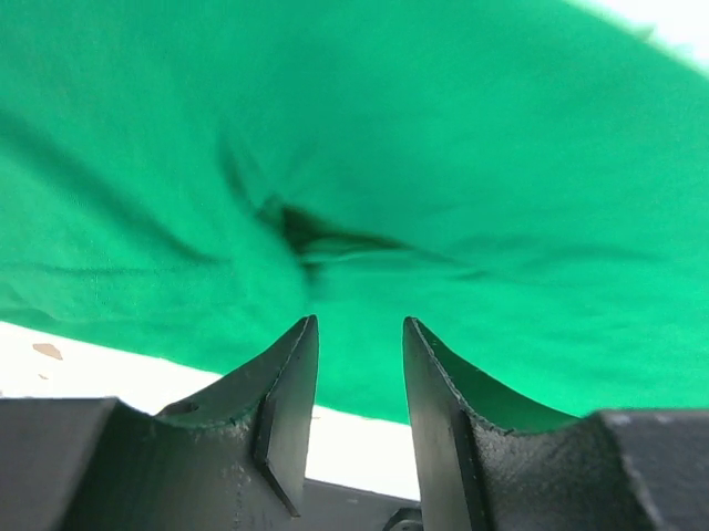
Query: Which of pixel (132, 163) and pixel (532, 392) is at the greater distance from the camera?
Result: Pixel (532, 392)
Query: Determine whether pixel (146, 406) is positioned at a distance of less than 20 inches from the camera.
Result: Yes
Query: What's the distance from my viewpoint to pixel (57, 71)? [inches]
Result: 5.6 inches
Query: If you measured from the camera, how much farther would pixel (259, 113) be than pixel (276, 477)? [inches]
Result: 2.9 inches
